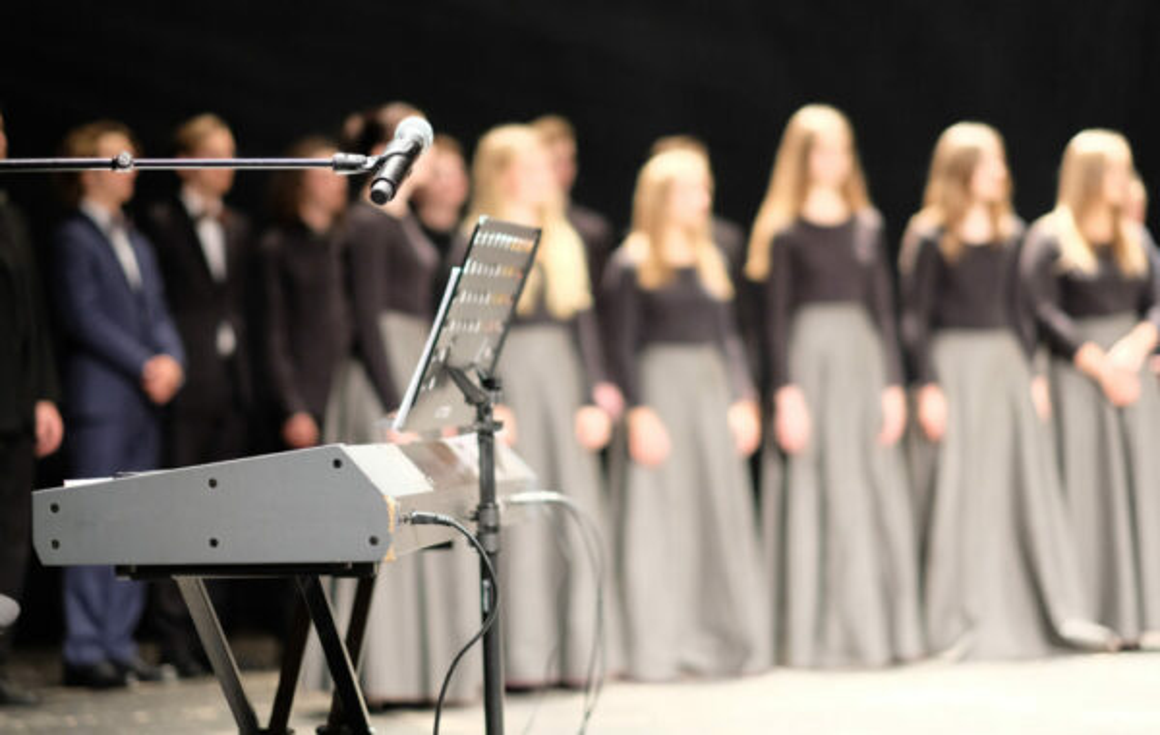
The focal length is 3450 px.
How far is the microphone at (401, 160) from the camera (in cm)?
533.6
